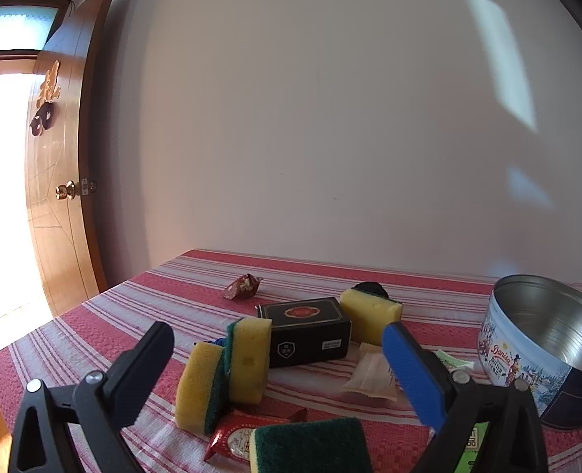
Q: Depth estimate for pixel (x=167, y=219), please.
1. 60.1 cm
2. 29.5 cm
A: 1
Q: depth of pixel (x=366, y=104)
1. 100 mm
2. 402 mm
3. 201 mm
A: 2
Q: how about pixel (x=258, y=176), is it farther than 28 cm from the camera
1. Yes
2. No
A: 1
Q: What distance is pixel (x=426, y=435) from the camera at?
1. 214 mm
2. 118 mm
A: 2
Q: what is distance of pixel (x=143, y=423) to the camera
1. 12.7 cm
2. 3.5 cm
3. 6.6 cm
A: 1
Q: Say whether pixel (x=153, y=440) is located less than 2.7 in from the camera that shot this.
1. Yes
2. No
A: 2
